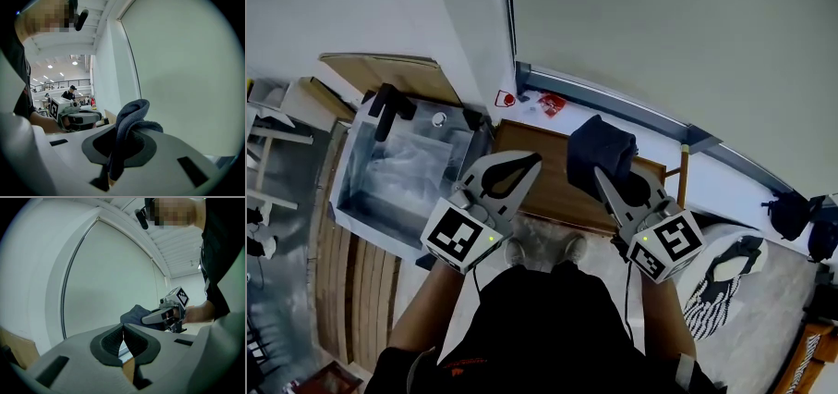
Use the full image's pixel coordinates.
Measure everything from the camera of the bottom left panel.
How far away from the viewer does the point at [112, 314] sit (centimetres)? 55.6 centimetres
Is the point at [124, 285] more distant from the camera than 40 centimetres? yes
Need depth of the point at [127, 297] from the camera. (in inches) 28.1 inches
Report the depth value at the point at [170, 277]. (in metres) 3.176 metres
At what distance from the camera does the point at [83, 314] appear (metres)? 0.390 metres
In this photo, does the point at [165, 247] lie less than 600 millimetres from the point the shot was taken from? no
